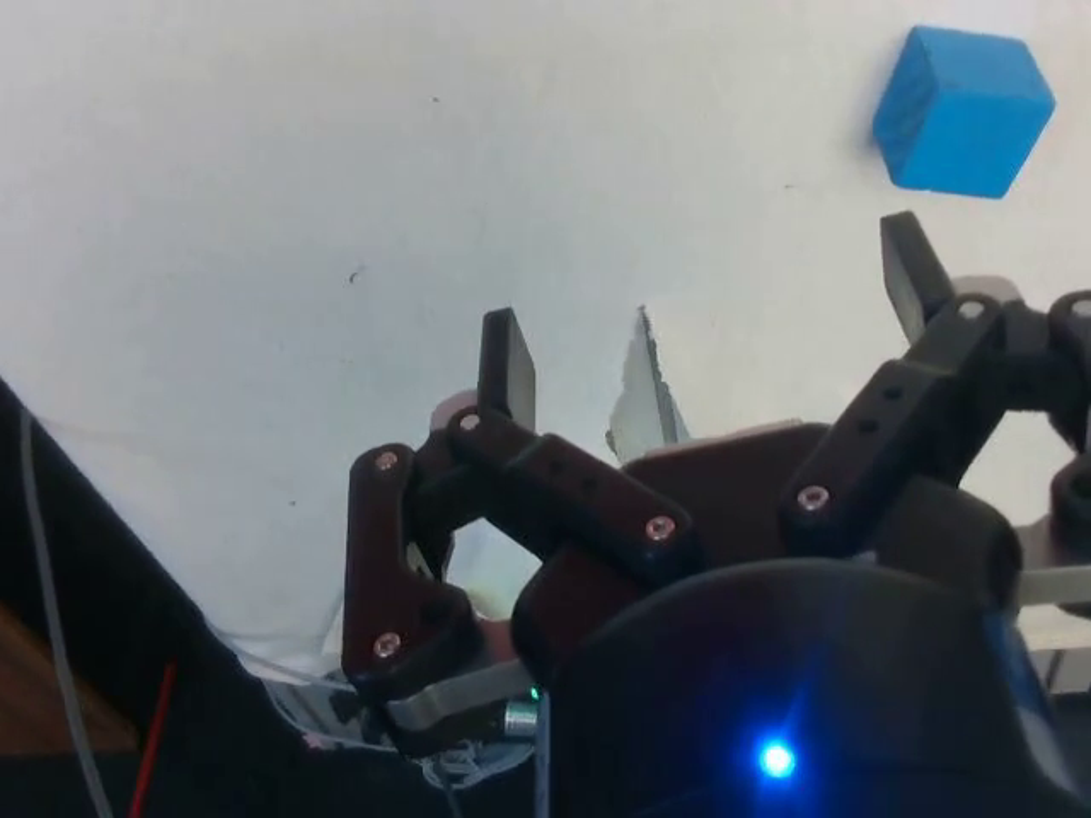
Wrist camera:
The blue block is approximately sixty-nine millimetres in width.
